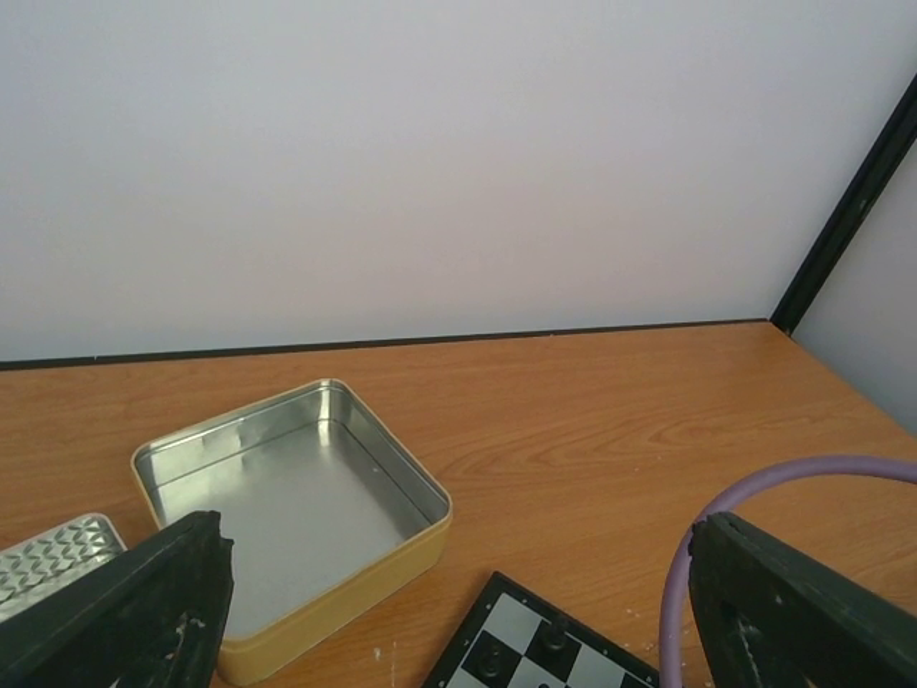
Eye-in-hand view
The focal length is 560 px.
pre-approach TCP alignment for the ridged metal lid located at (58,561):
left: 273 mm / down: 220 mm
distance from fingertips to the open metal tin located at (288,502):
405 mm
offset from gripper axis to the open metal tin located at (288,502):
left: 142 mm / down: 241 mm
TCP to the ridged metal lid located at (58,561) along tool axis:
207 mm
